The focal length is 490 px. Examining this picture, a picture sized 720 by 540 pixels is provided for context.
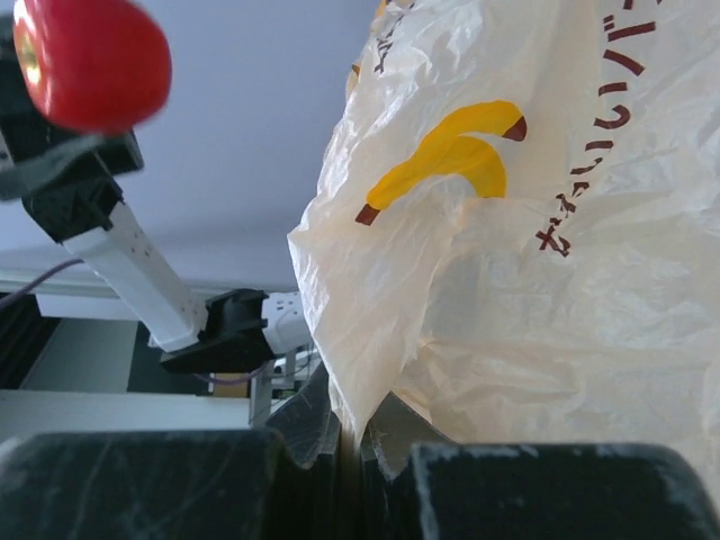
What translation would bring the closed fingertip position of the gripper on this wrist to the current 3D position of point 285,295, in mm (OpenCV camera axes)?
(-92, 4, 470)

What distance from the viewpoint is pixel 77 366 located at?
3313 millimetres

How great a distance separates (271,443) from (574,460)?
0.84 inches

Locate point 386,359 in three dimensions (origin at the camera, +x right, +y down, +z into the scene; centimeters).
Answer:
(0.5, 1.8, 9.8)

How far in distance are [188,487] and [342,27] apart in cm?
74.1

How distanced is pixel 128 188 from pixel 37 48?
24.18 inches

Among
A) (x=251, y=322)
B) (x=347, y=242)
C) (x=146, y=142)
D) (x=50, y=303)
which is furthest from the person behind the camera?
(x=50, y=303)

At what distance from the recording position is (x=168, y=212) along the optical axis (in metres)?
0.841

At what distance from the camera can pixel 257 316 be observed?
1.984 feet

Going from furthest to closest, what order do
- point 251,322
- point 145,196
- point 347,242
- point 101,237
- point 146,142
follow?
point 145,196
point 146,142
point 251,322
point 101,237
point 347,242

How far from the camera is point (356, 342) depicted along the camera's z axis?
0.327ft

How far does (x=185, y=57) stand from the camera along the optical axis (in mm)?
690

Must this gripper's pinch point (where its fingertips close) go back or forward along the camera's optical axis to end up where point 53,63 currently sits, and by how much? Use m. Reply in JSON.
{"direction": "forward", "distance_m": 0.094}

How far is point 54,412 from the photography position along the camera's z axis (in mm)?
3090

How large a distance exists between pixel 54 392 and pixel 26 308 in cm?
59.5

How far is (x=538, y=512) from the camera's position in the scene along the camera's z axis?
0.031 meters

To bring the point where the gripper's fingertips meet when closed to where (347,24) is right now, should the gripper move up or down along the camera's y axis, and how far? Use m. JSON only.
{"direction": "up", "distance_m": 0.370}

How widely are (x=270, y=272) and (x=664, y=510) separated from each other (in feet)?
3.021

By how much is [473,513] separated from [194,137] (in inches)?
31.87

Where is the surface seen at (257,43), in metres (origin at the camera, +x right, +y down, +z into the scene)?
(-0.145, -0.318, 0.687)

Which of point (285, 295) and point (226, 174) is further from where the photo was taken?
point (226, 174)

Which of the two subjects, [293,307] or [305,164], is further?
[305,164]

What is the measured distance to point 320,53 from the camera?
0.702 metres

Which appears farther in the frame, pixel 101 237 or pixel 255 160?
pixel 255 160

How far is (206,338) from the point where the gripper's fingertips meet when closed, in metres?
0.486

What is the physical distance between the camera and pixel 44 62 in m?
0.243

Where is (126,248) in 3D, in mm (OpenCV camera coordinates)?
(-240, -22, 499)
